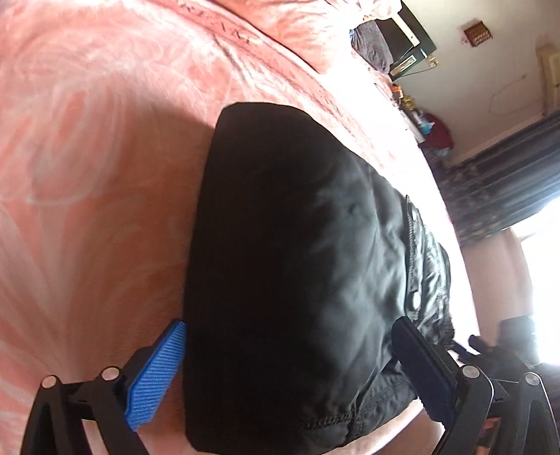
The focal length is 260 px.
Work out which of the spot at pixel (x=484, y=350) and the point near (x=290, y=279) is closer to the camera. the point near (x=290, y=279)
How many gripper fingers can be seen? Two gripper fingers can be seen.
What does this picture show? A folded dark cloth item with a zipper lies on a pink patterned bed cover between two gripper fingers, with a curtain and a bright window to the right.
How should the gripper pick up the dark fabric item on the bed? Pinch a fold of the fabric firmly between the fingers and lift it slowly so it doesn't slip.
